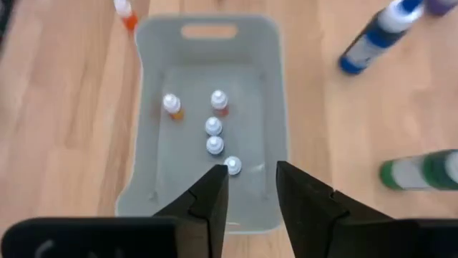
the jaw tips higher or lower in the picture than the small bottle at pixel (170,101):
lower
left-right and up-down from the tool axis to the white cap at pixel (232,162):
0.8 centimetres left, then 6.3 centimetres down
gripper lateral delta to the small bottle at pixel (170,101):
7.3 centimetres left
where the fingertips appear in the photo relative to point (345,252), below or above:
above
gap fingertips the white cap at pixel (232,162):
13.8 centimetres
